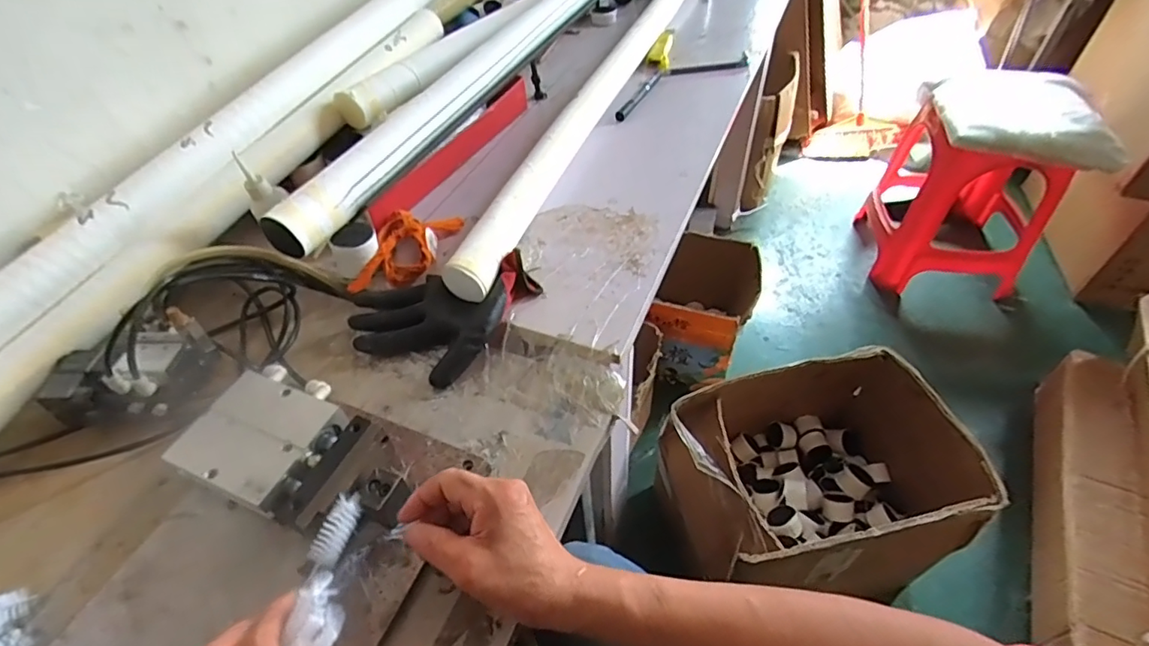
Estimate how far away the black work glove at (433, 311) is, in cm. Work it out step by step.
Edge pixels: (353, 344), (541, 292)
Actual span ≈ 20.3 cm
Apparent span = √((541 - 353)² + (344 - 292)²) = 195 px
Focal length ≈ 540 px
Depth = focal length × actual span / apparent span = 540 × 20.3 / 195 = 56.2 cm
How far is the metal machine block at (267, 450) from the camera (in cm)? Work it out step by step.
Edge pixels: (203, 414), (349, 486)
Actual span ≈ 14.1 cm
Apparent span = √((349 - 203)² + (486 - 414)²) = 163 px
Depth = focal length × actual span / apparent span = 540 × 14.1 / 163 = 46.7 cm
